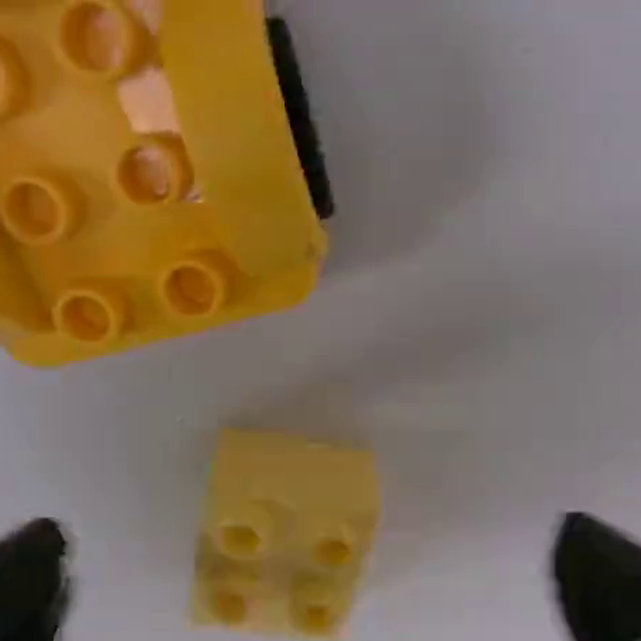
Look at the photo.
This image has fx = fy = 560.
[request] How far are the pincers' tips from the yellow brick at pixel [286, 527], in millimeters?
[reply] 6
